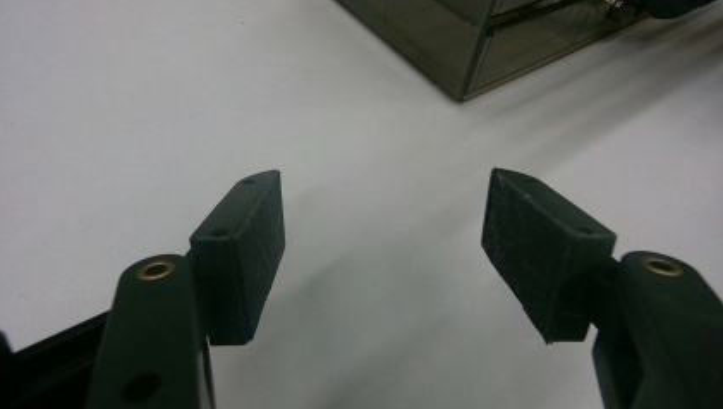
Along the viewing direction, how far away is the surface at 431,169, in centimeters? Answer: That's 15.3 cm.
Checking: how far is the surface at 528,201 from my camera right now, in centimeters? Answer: Looks like 8.3 cm.
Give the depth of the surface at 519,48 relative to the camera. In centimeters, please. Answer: It's 17.0 cm away.
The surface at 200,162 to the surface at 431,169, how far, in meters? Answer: Roughly 0.092 m in a straight line.
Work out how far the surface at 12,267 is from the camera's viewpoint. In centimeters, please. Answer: 11.5 cm, roughly.
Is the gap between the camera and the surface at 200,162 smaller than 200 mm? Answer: Yep.
